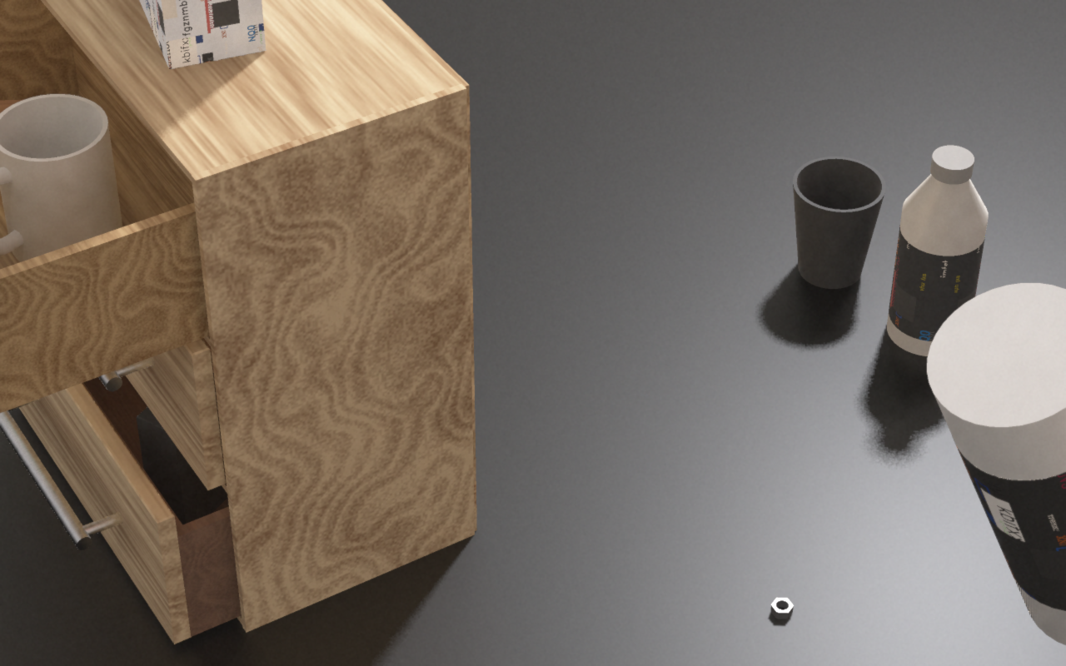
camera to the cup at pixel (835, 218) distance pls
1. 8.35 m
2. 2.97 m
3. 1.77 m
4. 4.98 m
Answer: 3. 1.77 m
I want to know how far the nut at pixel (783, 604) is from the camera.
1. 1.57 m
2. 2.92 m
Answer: 1. 1.57 m
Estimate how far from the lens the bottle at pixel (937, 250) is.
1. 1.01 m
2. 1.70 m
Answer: 2. 1.70 m
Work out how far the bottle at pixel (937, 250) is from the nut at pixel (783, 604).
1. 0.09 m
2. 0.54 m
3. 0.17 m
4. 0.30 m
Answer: 4. 0.30 m
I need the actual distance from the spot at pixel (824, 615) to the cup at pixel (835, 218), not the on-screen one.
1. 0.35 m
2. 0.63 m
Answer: 1. 0.35 m
